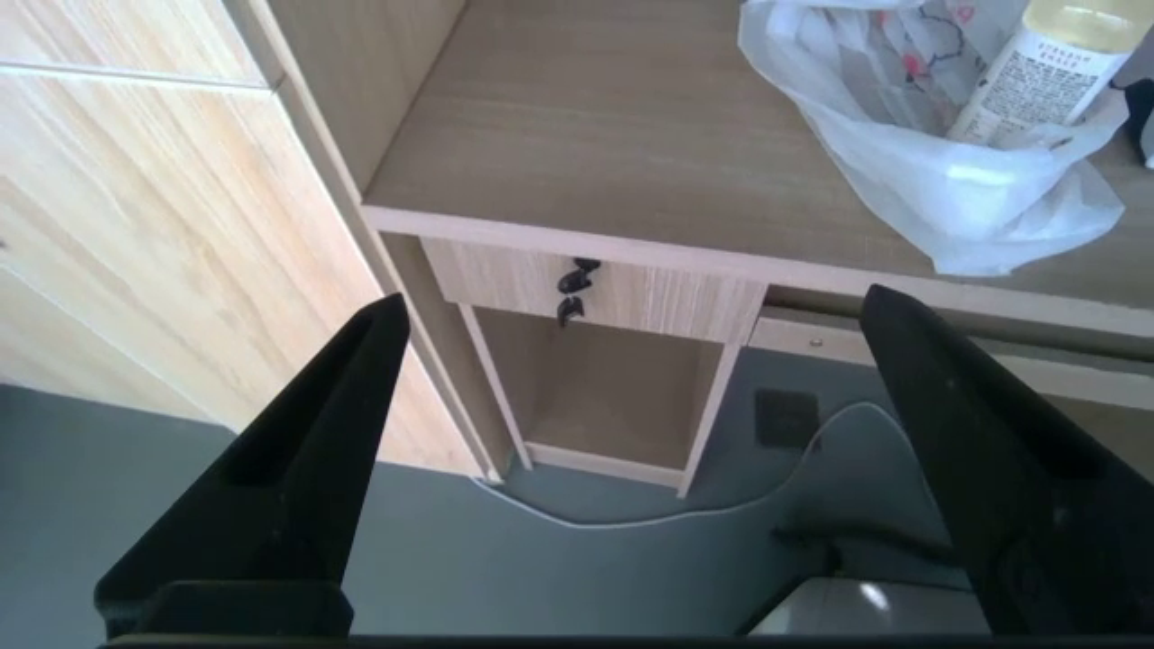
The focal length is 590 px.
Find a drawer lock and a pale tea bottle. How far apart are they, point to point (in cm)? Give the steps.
Drawer lock: pixel (577, 287), depth ≈ 45.3 cm
Pale tea bottle: pixel (1068, 65), depth ≈ 34.0 cm
Difference in the image plane ≈ 30.9 cm
Depth difference = 45.3 - 34.0 = 11.3 cm
Distance = sqrt(difference in the image plane^2 + depth difference^2) = sqrt(30.9^2 + 11.3^2) = 32.9 cm
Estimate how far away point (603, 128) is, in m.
0.46
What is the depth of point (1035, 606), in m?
0.08
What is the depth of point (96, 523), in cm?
100.7
